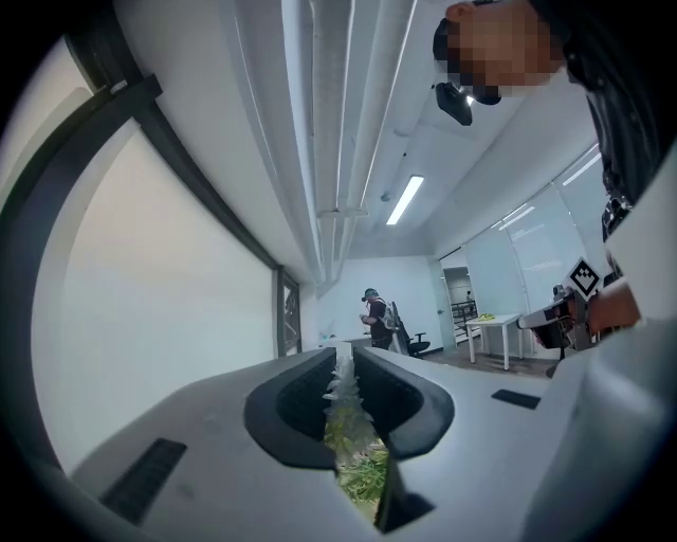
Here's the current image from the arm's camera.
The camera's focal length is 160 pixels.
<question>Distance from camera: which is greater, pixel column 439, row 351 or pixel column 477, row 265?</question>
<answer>Pixel column 439, row 351.</answer>
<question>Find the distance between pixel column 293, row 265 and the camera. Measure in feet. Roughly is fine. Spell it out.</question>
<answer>Five feet.</answer>
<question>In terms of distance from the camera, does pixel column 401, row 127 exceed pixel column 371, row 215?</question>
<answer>No.</answer>
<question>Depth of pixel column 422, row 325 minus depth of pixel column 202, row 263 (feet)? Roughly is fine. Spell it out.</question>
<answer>Eight feet.</answer>
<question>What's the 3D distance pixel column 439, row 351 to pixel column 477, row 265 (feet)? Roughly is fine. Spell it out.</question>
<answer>Seven feet.</answer>
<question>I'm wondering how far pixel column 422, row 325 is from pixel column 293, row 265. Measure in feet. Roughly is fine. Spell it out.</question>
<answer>Ten feet.</answer>
